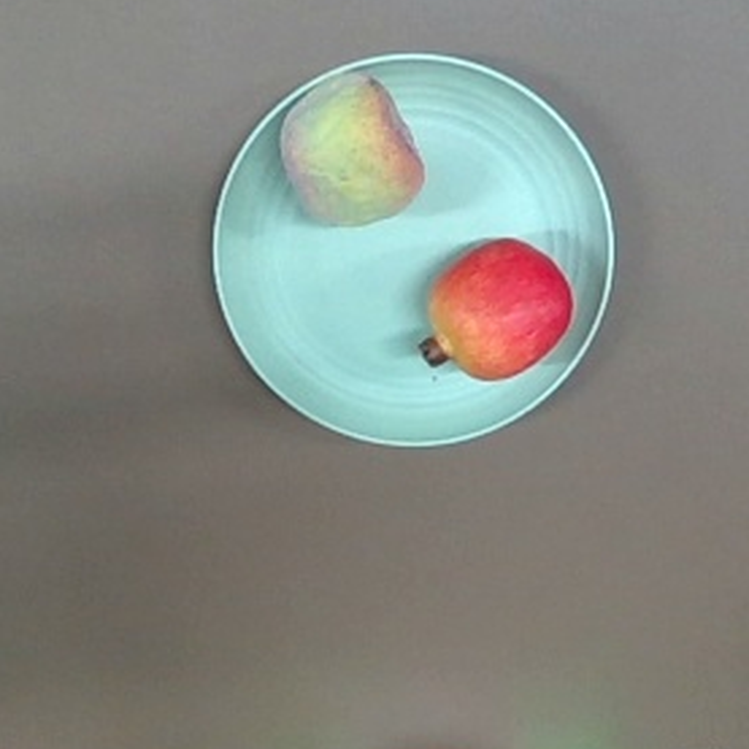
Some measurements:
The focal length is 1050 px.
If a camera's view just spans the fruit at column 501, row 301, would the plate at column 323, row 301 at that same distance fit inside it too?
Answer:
no
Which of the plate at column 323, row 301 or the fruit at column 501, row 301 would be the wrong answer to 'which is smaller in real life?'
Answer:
the plate
